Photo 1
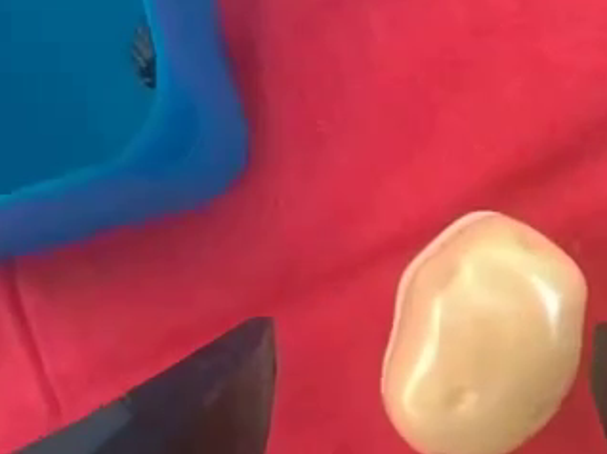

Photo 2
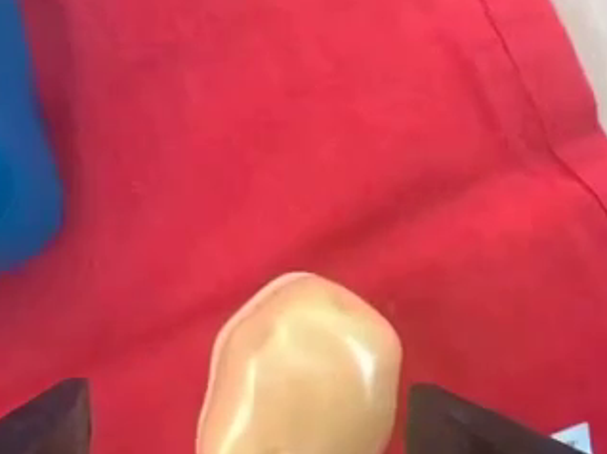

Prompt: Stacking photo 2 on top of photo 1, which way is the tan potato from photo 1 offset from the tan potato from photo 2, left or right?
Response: Right.

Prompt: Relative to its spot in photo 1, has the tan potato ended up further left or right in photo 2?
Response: Left.

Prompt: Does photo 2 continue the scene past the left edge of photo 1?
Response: No.

